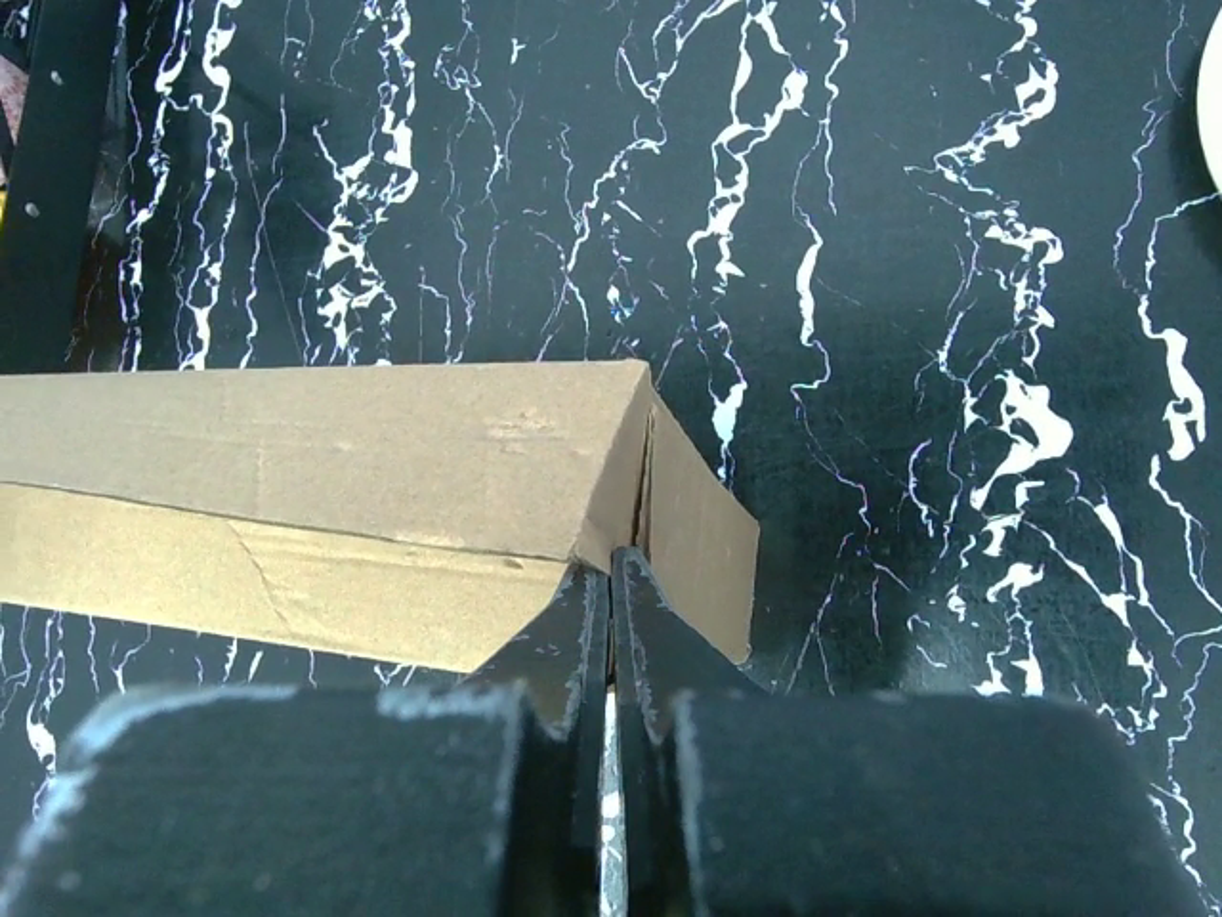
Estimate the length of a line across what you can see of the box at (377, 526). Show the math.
Real size ≈ 7.4 cm
Endpoints: (375, 366), (380, 660)
Apparent size = √((380 − 375)² + (660 − 366)²) = 294 px
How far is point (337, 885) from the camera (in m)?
0.029
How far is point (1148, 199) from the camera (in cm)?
30.3
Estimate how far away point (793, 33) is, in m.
0.364
